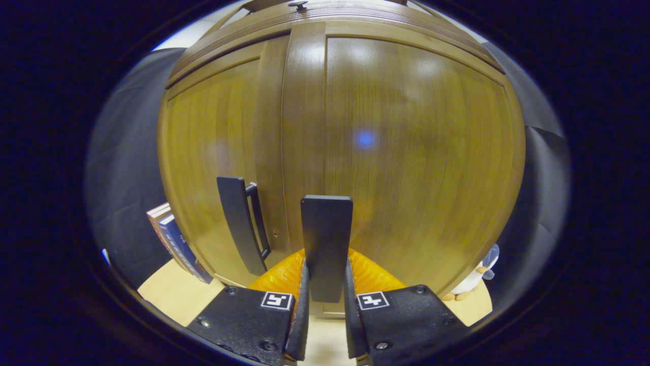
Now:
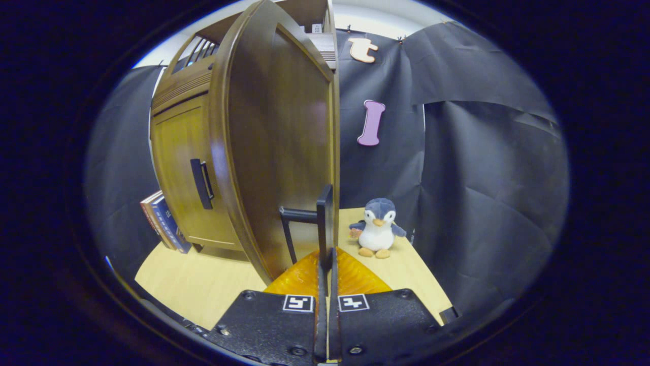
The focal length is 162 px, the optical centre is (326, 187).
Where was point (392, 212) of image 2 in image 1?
moved
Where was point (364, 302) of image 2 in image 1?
on the gripper
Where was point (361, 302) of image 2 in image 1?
on the gripper
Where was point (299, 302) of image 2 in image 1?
on the gripper
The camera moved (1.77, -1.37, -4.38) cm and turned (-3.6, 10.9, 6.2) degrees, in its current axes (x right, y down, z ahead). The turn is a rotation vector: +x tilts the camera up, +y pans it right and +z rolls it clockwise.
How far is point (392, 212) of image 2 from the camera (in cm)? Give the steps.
In image 1: it moved, so can't triangulate
Estimated depth ≈ 23.9 cm
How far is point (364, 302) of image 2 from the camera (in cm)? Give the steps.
In image 1: it moves with the camera, so can't triangulate
Estimated depth ≈ 5.6 cm
